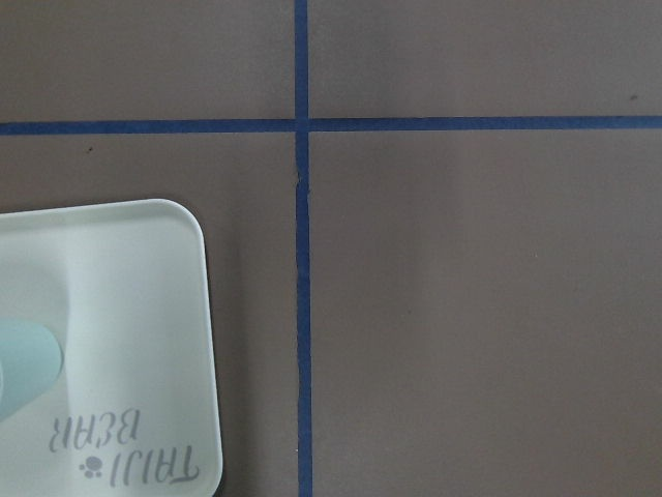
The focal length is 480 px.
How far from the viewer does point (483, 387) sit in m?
0.355

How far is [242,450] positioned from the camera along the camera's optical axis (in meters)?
0.345

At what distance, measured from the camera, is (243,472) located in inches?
13.54

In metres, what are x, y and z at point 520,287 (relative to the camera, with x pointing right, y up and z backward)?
(0.142, -0.030, -0.361)

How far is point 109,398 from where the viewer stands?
34.5 centimetres

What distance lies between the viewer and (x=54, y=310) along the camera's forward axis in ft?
1.142

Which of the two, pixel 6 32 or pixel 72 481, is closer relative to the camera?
pixel 72 481

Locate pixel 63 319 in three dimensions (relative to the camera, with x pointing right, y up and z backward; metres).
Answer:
(-0.196, -0.053, -0.348)

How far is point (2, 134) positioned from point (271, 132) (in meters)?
0.201

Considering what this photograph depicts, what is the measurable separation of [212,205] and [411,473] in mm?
245

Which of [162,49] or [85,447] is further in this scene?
[162,49]

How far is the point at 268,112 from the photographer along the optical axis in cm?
36.4

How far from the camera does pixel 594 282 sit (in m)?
0.364

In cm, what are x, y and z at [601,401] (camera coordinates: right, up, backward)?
(20.2, -11.6, -35.8)

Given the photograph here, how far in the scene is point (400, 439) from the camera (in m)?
0.350

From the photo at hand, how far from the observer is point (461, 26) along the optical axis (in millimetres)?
374

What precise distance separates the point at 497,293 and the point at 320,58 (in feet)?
0.737

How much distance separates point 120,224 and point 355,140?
0.608 feet

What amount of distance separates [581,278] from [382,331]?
15.8 cm

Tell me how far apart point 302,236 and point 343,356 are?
0.094m
